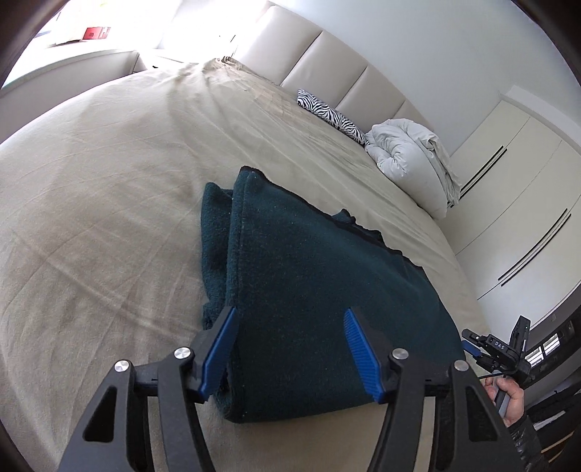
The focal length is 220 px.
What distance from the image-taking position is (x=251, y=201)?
21.8 cm

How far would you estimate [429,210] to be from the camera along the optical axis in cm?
123.1

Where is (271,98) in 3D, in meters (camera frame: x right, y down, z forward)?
(-0.087, -0.705, 0.851)

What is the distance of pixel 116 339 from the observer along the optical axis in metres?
0.091

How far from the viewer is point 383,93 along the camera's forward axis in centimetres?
135.1

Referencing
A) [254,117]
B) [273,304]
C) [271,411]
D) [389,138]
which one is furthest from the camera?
[389,138]

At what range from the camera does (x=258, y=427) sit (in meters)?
0.106

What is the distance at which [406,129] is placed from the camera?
112.7cm

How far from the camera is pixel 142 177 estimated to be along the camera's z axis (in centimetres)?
16.9

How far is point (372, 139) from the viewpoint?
1.371 metres

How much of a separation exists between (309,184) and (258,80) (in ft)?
3.962

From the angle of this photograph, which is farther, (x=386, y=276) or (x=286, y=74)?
(x=286, y=74)

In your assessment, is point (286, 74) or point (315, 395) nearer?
point (315, 395)

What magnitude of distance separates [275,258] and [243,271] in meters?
0.037

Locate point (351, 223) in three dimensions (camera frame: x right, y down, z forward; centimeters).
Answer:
(10.1, -4.5, 35.4)

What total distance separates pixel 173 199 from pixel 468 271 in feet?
7.006

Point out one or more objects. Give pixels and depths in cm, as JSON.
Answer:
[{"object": "dark teal fleece cloth", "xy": [309, 291], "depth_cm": 19.0}, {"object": "beige bed sheet", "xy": [109, 203], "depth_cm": 13.1}, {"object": "white bunched duvet", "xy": [410, 156], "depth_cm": 99.8}, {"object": "zebra-print pillow", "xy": [330, 116], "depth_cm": 124.4}, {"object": "padded headboard", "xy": [327, 62], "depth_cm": 117.6}]

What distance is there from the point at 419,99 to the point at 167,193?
227.2 centimetres
